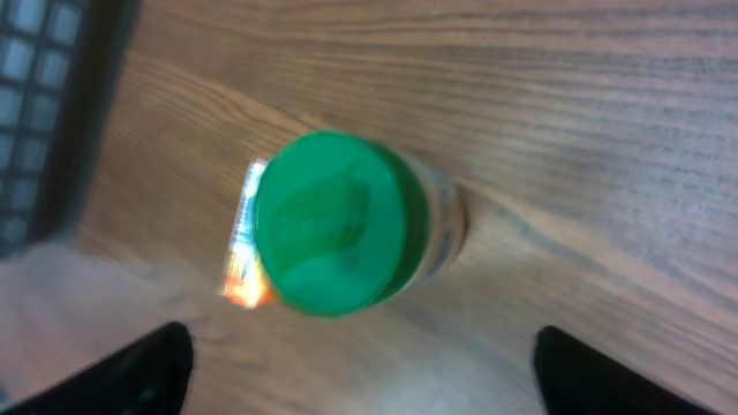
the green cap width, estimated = 6.5 centimetres
